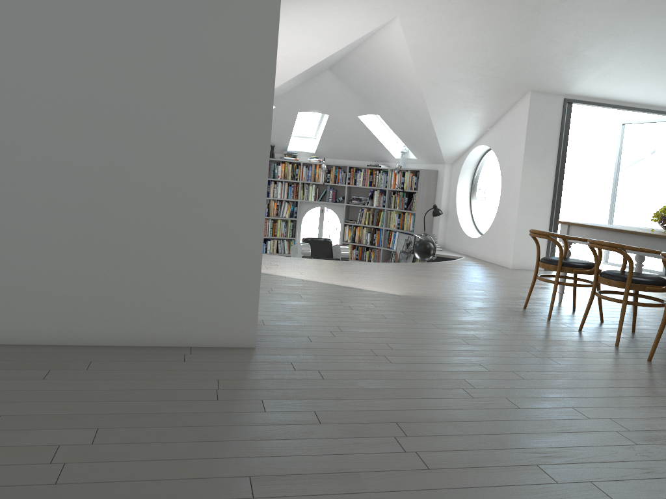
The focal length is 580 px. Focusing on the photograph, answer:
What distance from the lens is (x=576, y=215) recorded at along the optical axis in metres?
11.6

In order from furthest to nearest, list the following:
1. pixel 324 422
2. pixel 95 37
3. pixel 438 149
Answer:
pixel 438 149 > pixel 95 37 > pixel 324 422

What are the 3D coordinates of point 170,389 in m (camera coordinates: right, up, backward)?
(-0.73, -0.71, -2.60)

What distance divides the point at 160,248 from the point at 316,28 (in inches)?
165

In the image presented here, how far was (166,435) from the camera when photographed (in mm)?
2146

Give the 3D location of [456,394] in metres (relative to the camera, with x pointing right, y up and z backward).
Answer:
(0.61, -0.80, -2.85)

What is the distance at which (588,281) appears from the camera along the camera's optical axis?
5.06 meters

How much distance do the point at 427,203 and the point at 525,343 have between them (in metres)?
6.52

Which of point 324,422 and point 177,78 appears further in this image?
point 177,78

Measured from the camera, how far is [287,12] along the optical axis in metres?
6.25

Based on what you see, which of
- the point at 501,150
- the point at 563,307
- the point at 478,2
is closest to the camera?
the point at 563,307

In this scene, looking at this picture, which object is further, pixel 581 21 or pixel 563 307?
pixel 581 21

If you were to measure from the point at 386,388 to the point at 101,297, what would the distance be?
1.59 meters

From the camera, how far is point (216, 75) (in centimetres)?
314

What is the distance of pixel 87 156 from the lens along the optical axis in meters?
3.03

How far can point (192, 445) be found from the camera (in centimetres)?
209

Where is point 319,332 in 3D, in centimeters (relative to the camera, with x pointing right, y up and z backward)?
(-9, -66, -378)

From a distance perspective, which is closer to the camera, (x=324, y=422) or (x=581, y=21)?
(x=324, y=422)

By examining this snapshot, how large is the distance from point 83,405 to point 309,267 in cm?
433

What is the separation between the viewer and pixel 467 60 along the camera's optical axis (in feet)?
23.4

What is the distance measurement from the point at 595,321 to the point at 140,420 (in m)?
3.99

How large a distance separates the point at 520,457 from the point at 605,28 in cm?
593

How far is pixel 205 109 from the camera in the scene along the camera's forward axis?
3144mm
